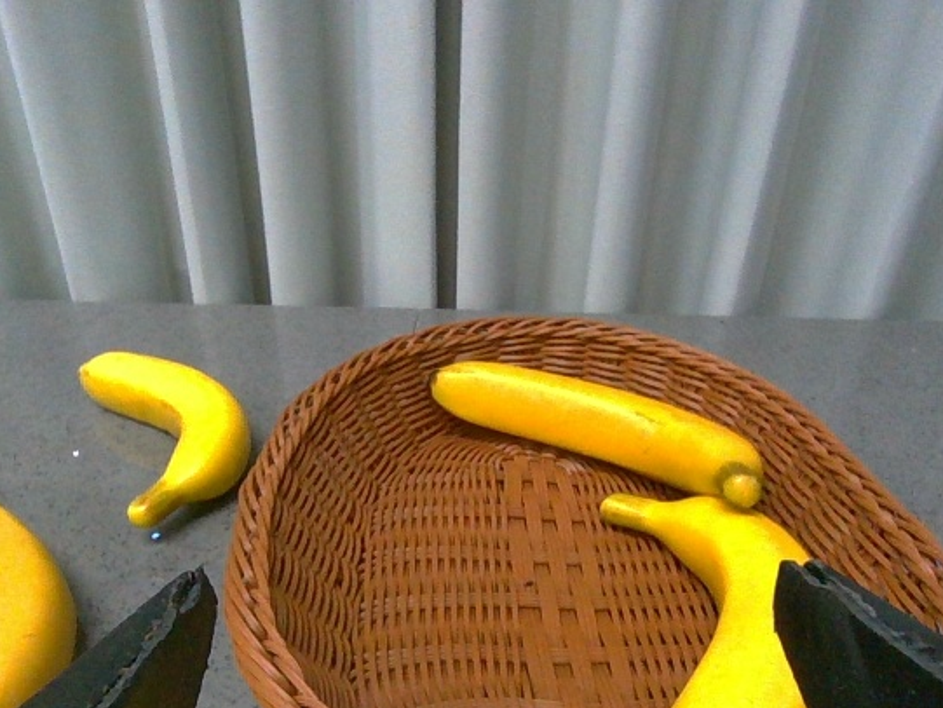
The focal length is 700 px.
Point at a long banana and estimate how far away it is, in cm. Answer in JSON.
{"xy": [651, 436], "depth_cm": 34.3}
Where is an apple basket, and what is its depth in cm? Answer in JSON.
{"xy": [469, 653], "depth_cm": 27.3}
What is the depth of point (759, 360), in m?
0.54
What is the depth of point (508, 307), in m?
0.65
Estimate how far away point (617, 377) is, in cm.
40.0
